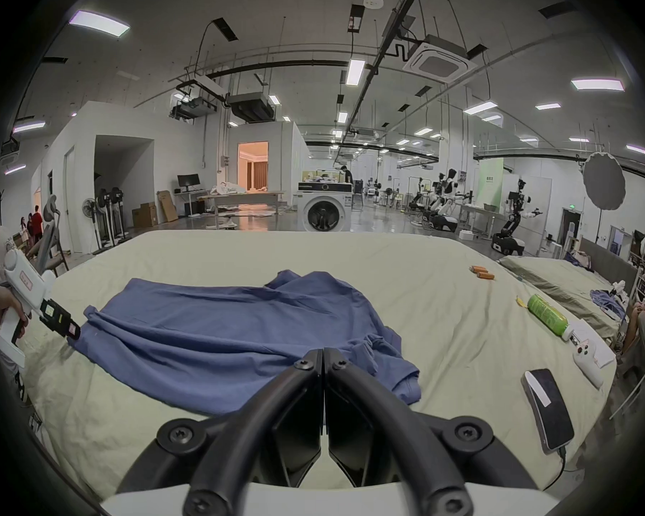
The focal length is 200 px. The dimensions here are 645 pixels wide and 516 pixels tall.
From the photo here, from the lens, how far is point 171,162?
441.6 cm

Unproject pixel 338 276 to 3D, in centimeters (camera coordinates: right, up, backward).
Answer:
(4.4, -5.2, -56.2)

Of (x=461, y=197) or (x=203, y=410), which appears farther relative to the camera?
(x=461, y=197)

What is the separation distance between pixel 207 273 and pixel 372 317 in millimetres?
482

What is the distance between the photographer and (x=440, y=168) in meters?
6.02

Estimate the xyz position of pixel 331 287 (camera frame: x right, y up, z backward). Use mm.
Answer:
(21, -66, -457)

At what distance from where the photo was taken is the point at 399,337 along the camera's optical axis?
0.33 meters

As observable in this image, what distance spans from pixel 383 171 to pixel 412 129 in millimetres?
2447

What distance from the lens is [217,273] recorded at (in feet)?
1.81

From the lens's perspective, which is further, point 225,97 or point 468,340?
point 225,97

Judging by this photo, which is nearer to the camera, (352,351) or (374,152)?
(352,351)

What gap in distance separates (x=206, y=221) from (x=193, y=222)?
357mm

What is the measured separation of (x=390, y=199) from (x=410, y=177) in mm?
1222

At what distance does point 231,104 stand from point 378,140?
572.6 centimetres

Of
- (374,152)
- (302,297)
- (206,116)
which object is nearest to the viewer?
(302,297)

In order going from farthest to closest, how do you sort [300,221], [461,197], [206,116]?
[206,116] → [461,197] → [300,221]

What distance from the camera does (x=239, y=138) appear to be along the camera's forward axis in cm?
604.9

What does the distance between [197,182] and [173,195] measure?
849 millimetres

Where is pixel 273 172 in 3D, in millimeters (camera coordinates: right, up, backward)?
(-1696, 2968, -6549)

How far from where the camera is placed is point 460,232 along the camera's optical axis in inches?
147.79

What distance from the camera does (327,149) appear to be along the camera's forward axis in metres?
7.51

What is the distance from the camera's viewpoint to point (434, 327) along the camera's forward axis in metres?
0.36

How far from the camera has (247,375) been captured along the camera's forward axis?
0.835 ft
